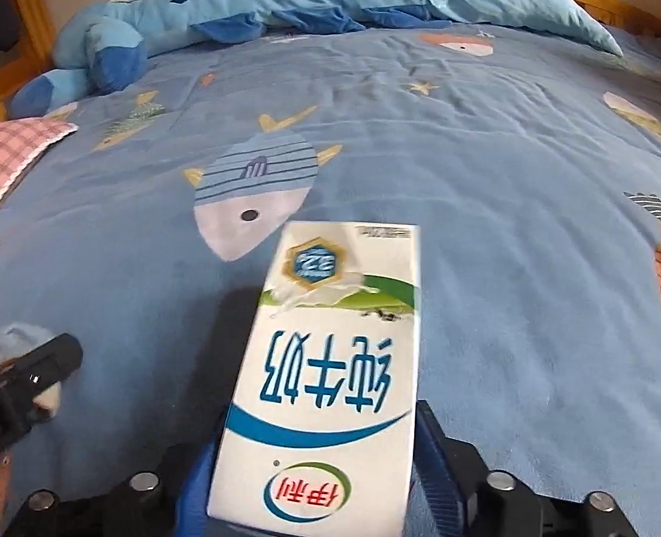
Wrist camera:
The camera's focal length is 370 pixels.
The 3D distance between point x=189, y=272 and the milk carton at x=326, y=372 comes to 0.119 meters.
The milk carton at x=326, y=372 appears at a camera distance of 0.101 meters.
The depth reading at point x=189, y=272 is 0.189 meters.
